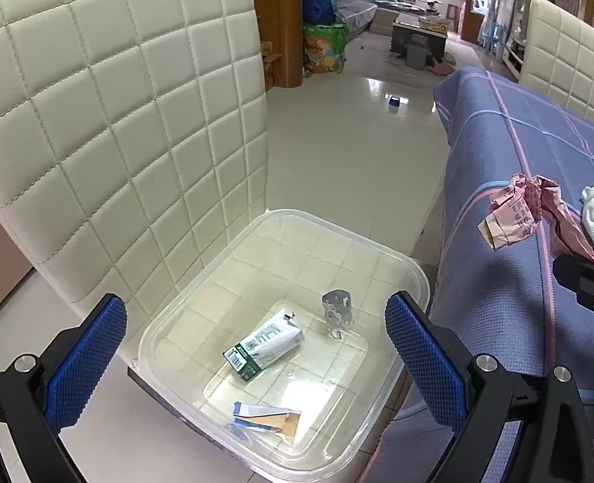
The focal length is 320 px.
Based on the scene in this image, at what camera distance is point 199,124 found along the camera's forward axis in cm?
35.1

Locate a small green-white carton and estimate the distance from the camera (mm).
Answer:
(264, 344), 385 mm

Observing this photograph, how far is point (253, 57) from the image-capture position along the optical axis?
14.82 inches

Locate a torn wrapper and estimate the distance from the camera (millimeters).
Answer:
[270,418], 346 millimeters

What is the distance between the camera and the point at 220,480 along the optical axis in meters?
0.638

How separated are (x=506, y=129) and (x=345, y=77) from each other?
2344mm

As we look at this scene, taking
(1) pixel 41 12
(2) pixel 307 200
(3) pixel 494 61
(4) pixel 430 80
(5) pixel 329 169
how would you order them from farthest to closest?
1. (3) pixel 494 61
2. (4) pixel 430 80
3. (5) pixel 329 169
4. (2) pixel 307 200
5. (1) pixel 41 12

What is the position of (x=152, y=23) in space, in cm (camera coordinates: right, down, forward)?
(-13.8, -21.5, 23.6)

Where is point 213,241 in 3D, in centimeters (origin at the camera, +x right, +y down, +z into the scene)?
(-12.9, 0.1, 48.0)

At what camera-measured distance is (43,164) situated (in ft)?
0.606

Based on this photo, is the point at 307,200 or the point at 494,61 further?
the point at 494,61

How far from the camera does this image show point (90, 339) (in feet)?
0.250

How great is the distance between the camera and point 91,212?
24.8 centimetres

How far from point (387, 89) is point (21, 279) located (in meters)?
2.625

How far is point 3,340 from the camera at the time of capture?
769 millimetres

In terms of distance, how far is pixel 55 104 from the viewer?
0.179m

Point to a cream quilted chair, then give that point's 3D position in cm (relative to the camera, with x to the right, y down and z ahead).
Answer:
(92, 97), at (-17.4, -12.3, 21.1)

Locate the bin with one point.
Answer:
(408, 283)

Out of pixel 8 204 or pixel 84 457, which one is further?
pixel 84 457

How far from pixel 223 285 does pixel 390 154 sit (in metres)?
1.361

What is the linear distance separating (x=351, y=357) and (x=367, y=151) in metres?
1.362
